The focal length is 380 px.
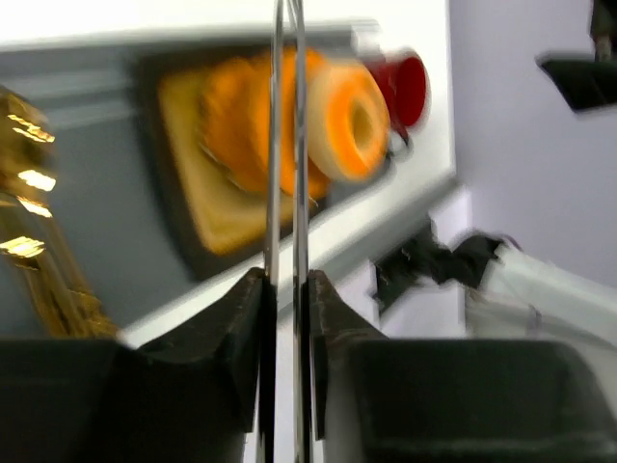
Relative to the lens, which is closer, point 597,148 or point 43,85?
point 43,85

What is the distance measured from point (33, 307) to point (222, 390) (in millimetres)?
243

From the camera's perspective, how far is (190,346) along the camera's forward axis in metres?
0.073

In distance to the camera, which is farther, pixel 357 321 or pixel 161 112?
pixel 161 112

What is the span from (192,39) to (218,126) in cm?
8.8

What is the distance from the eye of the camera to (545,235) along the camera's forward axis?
773 mm

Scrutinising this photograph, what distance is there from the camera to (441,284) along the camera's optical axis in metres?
0.599

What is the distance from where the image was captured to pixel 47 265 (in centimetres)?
25.9

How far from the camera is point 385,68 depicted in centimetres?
41.7

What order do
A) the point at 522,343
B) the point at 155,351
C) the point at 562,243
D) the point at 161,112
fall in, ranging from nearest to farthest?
the point at 522,343 → the point at 155,351 → the point at 161,112 → the point at 562,243

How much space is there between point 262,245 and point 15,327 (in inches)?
8.33

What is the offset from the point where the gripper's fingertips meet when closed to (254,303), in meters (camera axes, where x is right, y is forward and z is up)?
(-0.010, -0.025, -0.006)

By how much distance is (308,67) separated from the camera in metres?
0.292

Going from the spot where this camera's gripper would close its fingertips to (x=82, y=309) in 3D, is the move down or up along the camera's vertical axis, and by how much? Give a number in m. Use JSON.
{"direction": "down", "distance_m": 0.039}

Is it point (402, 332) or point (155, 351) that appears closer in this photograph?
point (155, 351)

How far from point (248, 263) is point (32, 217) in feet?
0.614

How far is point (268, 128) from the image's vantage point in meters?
0.283

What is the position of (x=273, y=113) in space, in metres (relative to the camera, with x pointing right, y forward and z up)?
(-0.020, 0.276, 0.089)

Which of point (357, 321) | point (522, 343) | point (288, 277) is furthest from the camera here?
point (288, 277)

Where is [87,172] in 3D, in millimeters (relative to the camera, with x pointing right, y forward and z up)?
(-155, 273, 46)

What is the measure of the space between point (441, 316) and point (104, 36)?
79.9 centimetres

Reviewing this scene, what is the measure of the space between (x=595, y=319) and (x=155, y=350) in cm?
57.8

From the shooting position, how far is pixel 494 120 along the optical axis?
0.744 meters

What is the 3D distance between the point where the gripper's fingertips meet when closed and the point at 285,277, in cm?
29.2

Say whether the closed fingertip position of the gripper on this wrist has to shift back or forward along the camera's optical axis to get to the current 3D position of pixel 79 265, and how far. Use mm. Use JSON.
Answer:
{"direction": "forward", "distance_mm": 127}

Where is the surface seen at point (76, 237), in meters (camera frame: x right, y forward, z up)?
(-0.163, 0.273, -0.002)

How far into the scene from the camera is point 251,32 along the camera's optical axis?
365mm
